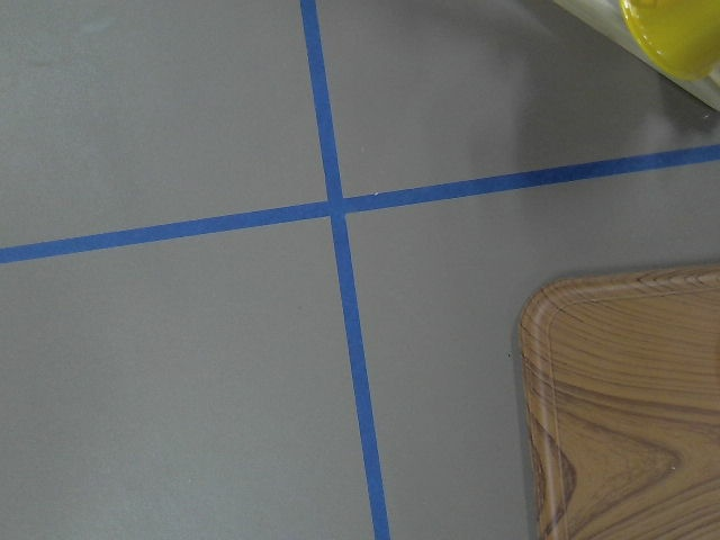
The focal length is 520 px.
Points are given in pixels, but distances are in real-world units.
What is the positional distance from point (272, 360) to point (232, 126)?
157 mm

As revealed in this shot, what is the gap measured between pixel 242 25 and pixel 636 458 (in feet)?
1.221

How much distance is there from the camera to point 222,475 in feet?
1.147

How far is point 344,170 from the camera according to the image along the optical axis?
1.121ft

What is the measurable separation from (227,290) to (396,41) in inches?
7.75

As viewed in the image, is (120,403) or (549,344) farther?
(120,403)

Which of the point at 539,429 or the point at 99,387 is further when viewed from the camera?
the point at 99,387

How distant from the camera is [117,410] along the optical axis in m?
0.352

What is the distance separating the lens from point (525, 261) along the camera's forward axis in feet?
1.105

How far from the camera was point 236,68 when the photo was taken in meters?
0.344

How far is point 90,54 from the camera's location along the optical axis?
1.145 ft

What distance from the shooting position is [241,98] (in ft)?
1.129

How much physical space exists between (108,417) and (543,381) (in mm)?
287

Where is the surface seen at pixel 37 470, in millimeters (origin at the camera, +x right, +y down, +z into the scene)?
(-221, 136, 356)

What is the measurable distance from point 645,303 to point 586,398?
0.069 m

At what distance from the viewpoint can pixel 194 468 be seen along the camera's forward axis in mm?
350

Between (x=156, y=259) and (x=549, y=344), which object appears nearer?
(x=549, y=344)

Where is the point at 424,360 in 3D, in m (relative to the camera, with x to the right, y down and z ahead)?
(0.042, 0.058, 0.341)

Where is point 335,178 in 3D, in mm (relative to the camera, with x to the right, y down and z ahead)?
(-16, -62, 342)

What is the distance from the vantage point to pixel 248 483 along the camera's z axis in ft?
1.144

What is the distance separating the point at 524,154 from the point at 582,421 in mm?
171
